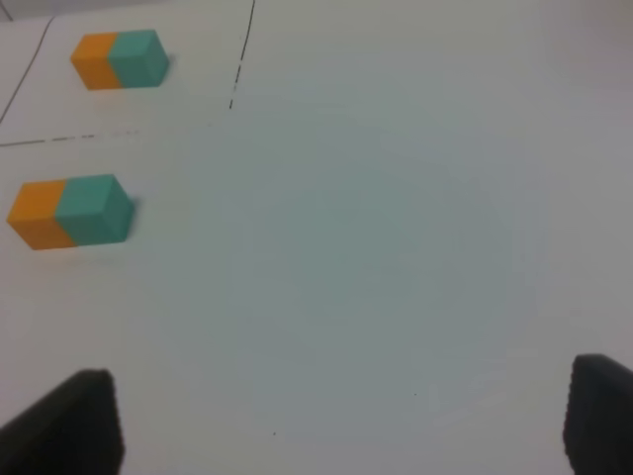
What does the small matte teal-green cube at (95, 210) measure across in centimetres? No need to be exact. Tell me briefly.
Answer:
Around 6 cm, I'd say.
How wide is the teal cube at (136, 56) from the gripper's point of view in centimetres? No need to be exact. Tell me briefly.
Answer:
My estimate is 6 cm.
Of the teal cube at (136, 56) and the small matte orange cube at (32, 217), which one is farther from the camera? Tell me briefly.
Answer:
It's the teal cube.
